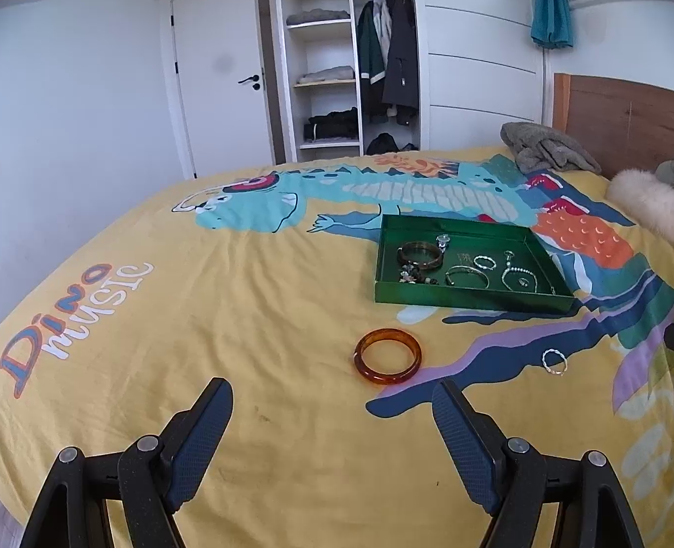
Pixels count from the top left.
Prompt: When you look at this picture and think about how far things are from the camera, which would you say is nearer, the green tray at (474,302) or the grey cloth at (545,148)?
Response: The green tray

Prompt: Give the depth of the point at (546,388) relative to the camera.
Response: 26.1 centimetres

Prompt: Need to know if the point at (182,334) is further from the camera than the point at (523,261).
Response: No

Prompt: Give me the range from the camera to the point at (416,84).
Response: 134.0 centimetres

